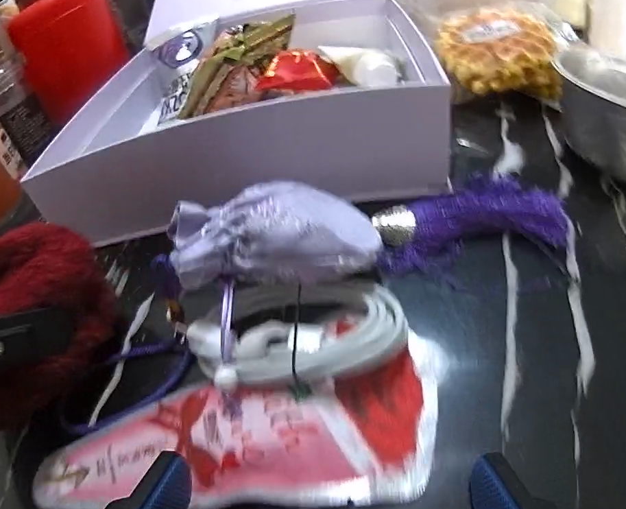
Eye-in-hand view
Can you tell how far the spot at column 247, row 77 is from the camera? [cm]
Roughly 26 centimetres.
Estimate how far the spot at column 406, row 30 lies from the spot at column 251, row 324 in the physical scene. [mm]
Around 219 millimetres.
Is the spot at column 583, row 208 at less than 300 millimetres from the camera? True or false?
true
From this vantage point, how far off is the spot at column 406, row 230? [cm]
It's 17 centimetres away.
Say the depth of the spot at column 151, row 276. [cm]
Somewhere near 20 centimetres.
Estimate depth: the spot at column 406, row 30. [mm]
The depth is 253 millimetres.
